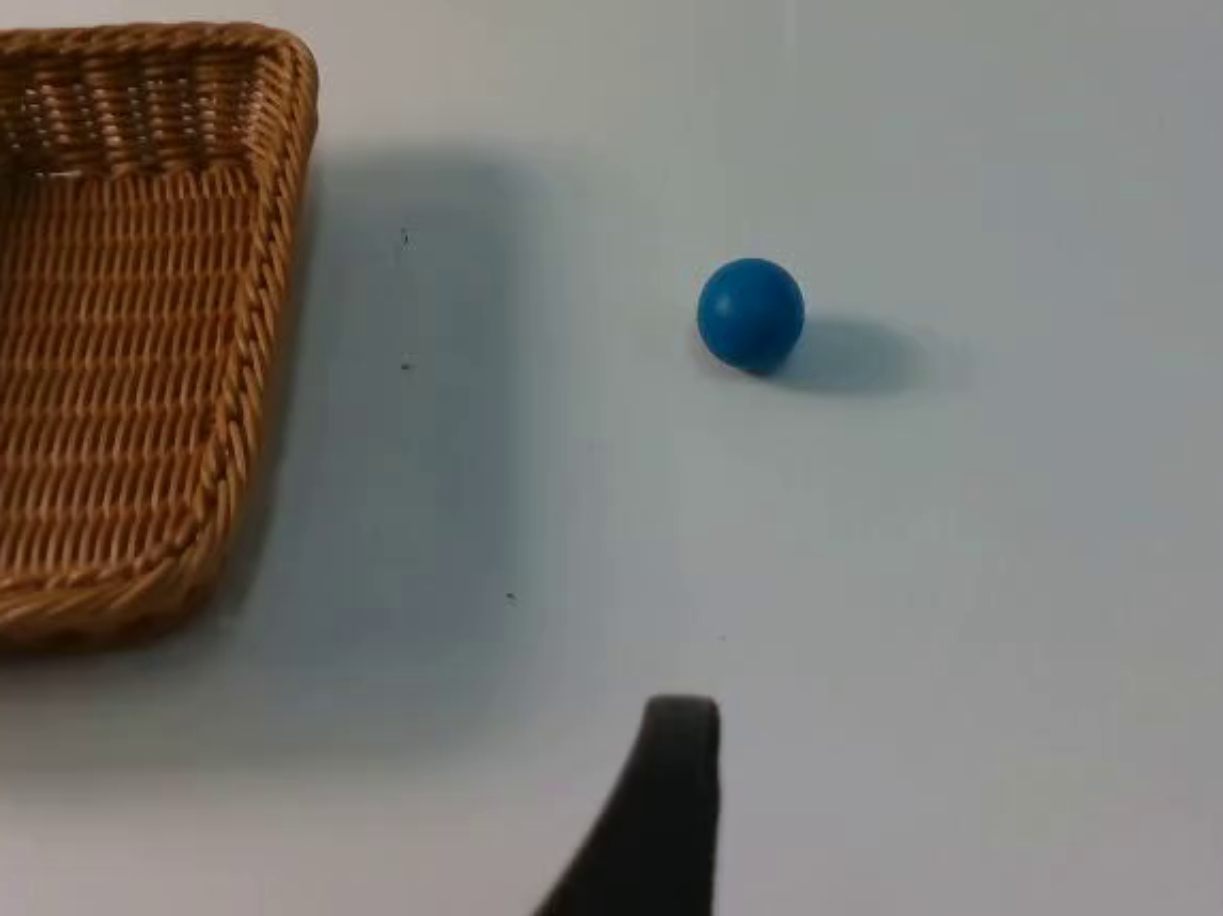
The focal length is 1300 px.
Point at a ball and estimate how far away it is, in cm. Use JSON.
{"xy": [750, 312], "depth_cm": 47.5}
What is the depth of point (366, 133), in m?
0.587
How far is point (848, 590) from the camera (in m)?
0.439
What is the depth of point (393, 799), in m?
0.389
